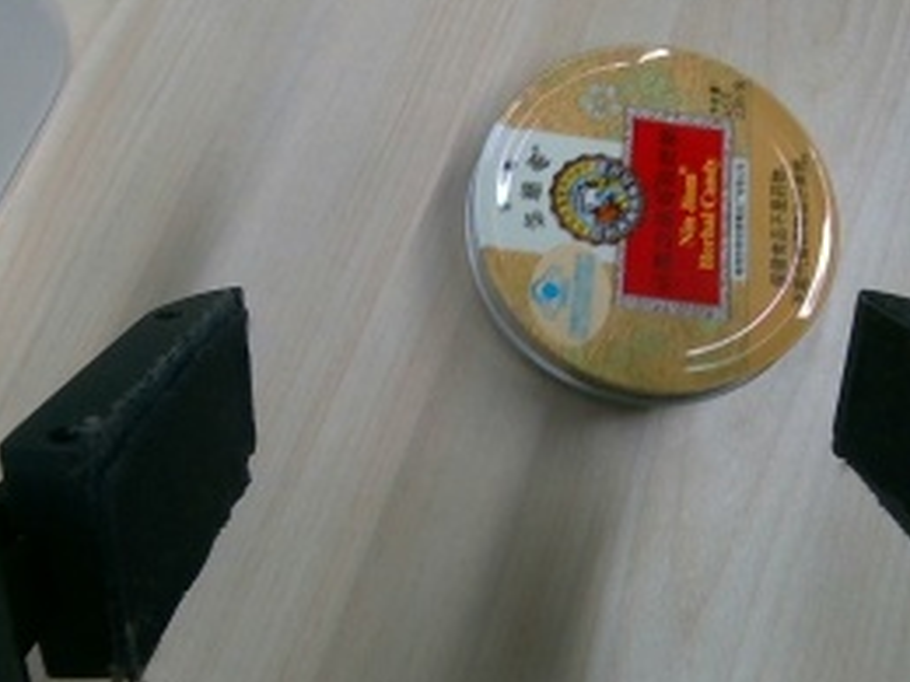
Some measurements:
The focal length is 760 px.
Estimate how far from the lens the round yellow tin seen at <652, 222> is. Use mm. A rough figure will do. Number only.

143

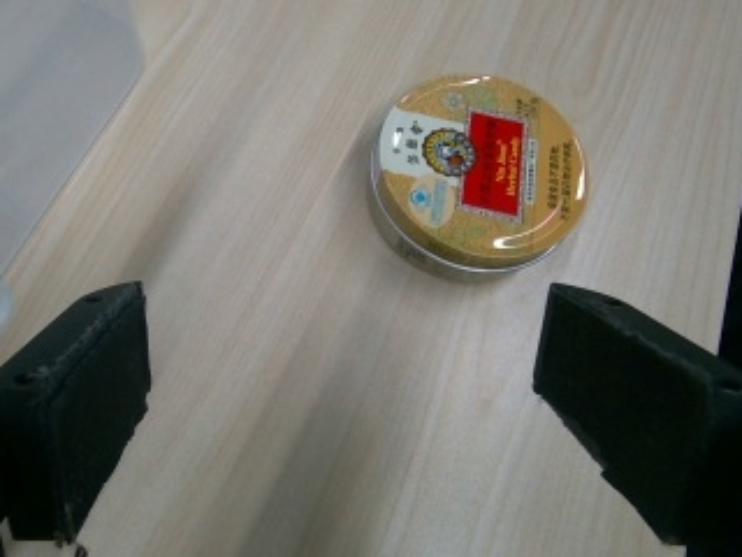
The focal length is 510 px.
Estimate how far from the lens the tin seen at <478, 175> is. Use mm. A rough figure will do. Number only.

162

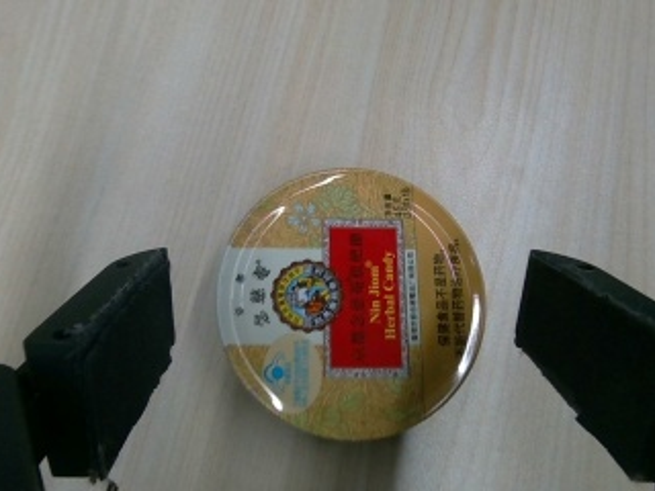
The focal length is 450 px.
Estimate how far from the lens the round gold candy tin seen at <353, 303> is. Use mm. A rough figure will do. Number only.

114

